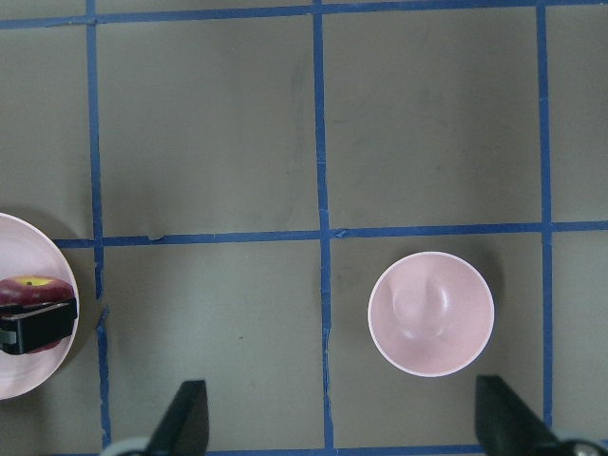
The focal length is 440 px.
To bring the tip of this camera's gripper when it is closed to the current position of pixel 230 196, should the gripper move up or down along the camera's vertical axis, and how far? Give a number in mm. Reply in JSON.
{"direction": "up", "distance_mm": 93}

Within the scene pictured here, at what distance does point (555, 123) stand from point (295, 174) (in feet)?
0.902

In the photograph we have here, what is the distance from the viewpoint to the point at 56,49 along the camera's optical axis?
46.5cm

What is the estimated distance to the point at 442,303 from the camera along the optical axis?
464 millimetres

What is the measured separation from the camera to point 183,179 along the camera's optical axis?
18.38 inches

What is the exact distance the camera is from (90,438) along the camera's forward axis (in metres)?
0.478

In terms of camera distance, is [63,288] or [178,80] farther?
[178,80]

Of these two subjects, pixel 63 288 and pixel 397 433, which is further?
pixel 397 433

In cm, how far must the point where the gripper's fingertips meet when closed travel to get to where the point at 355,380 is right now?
33.1

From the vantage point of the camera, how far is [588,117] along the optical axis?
1.499 feet

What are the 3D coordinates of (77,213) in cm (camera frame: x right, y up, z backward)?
(-24.3, 1.7, -47.0)

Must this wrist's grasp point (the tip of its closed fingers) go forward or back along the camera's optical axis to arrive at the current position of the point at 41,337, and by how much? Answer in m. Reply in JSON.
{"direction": "forward", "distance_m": 0.181}

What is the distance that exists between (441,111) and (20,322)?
16.62 inches

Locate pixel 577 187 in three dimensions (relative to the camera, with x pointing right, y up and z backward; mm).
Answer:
(284, 44, -460)

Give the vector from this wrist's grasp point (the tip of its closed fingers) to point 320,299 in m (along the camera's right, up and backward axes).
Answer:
(0.004, -0.017, -0.309)

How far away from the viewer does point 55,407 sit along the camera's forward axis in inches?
18.82

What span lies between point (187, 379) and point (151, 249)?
145 millimetres

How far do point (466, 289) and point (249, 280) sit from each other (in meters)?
0.223

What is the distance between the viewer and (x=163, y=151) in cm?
46.6

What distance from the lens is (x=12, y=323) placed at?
319 mm

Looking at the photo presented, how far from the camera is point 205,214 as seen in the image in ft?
1.535

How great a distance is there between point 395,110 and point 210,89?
195 millimetres

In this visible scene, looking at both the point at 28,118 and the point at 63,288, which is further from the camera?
the point at 28,118

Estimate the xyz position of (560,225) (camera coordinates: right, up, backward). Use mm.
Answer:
(267, 4, -462)

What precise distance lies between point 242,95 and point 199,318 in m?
0.241
